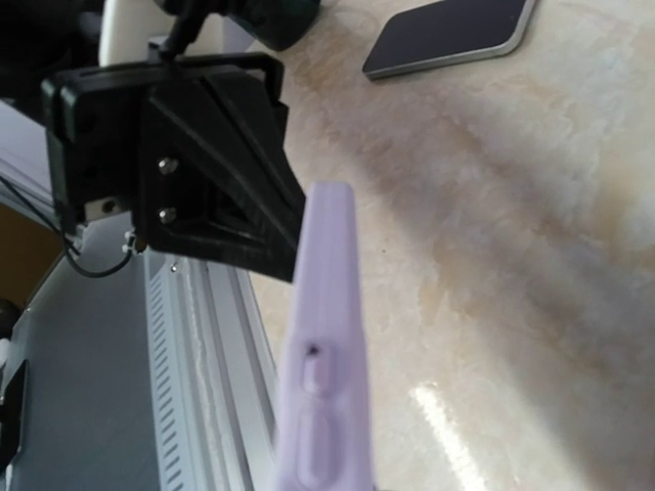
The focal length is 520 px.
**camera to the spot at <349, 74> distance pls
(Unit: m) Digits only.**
0.445

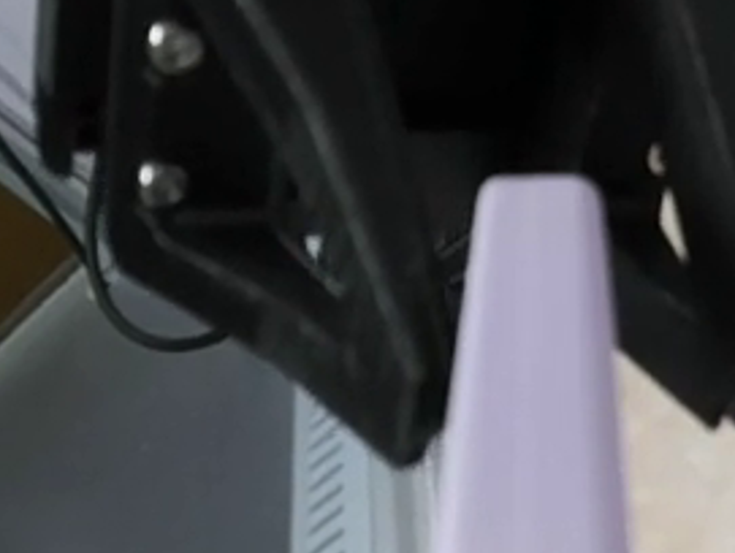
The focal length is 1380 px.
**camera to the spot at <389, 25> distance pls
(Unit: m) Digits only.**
0.201

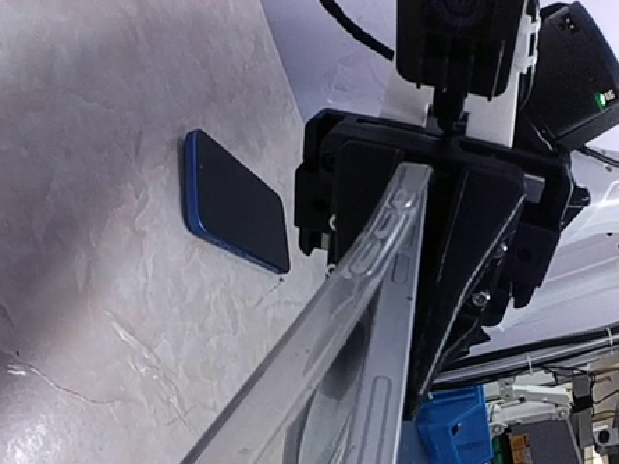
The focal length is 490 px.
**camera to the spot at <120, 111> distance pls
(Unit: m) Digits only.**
0.246

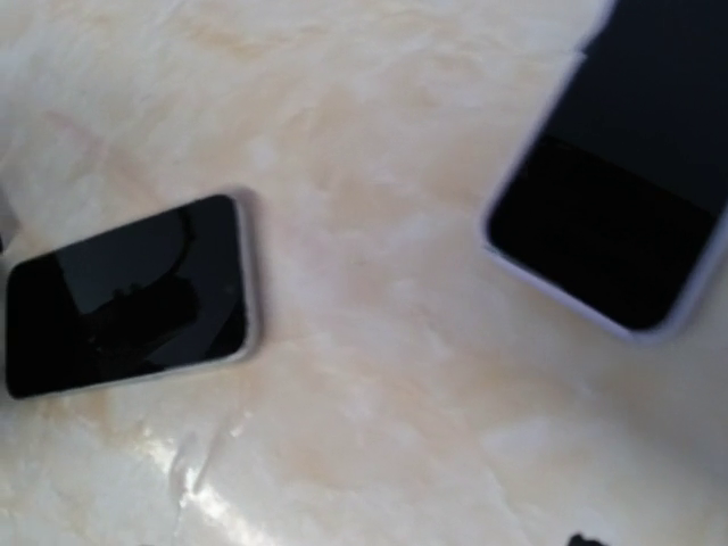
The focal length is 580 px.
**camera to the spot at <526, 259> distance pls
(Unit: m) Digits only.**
0.189

